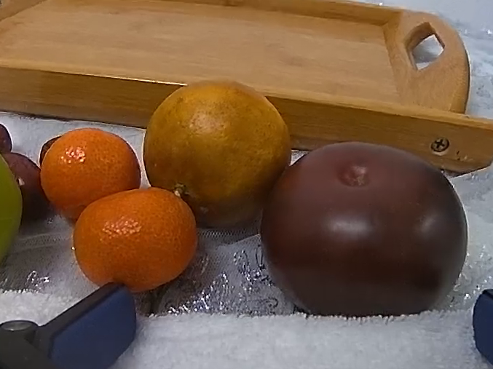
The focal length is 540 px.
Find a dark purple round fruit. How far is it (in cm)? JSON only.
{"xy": [363, 229], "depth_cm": 15.0}
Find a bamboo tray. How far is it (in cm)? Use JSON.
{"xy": [168, 43], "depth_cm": 34.3}
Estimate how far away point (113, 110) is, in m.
0.241
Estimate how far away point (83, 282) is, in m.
0.160
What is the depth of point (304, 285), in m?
0.155
